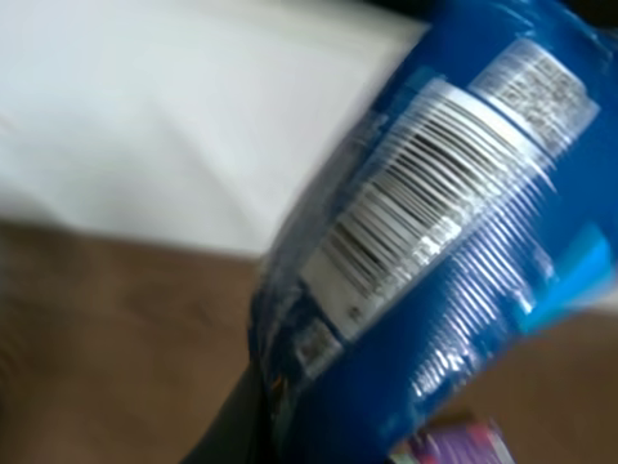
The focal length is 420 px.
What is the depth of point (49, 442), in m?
0.431
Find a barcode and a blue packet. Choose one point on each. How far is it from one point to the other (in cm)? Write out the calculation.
Barcode: pixel (462, 156), depth ≈ 7.9 cm
Blue packet: pixel (500, 187), depth ≈ 7.6 cm
Gap in the image plane ≈ 0.8 cm
Depth gap = 7.9 - 7.6 = 0.3 cm
Straight-line distance = √(gap in the image plane² + depth gap²) = √(0.8² + 0.3²) = 0.9 cm
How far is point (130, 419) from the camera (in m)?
0.469
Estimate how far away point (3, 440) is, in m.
0.420
